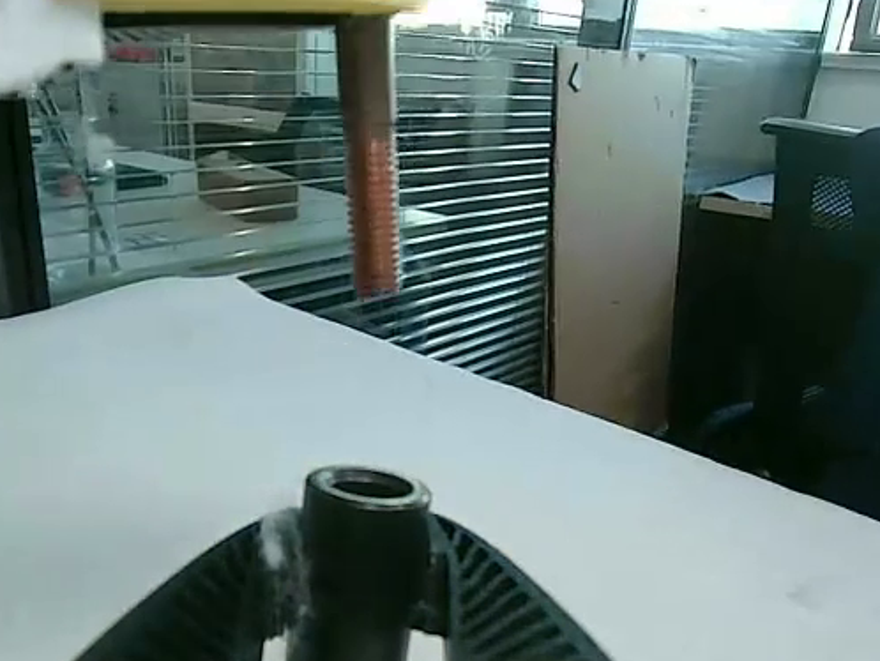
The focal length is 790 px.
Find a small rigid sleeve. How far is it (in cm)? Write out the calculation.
Position in the image: (357, 585)
Edges: (293, 591), (424, 610)
Size in the image = sqrt((424 - 293)**2 + (610 - 591)**2) = 132 px
Real size ~ 2.1 cm
Depth = focal length * real size / size in the image = 790 * 2.1 / 132 = 12.6 cm
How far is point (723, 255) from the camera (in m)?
1.976
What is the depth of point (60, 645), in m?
0.298
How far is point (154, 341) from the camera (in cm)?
58.1
